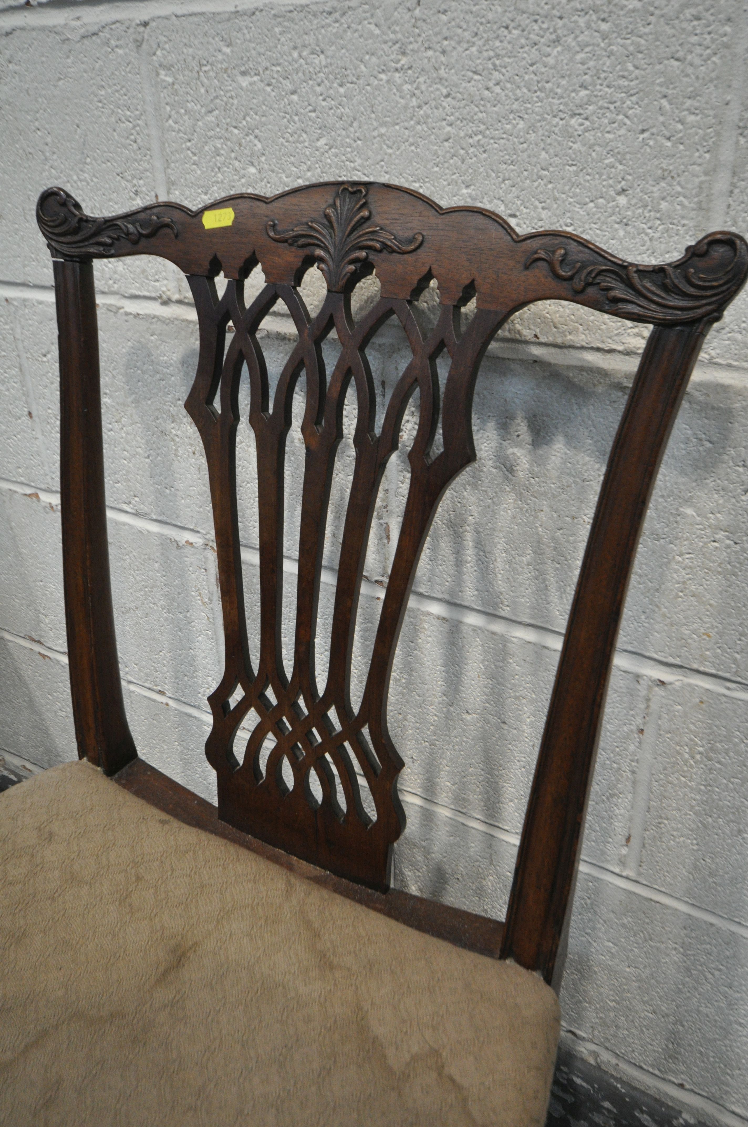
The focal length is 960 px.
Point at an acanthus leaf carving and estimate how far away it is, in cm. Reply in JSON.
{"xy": [344, 237], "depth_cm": 65.4}
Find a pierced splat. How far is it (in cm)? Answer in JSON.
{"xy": [293, 708], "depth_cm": 76.6}
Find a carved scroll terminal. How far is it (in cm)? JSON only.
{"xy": [90, 228], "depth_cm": 74.6}
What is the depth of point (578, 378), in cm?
79.0
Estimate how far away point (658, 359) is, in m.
0.579
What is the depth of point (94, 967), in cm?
69.4
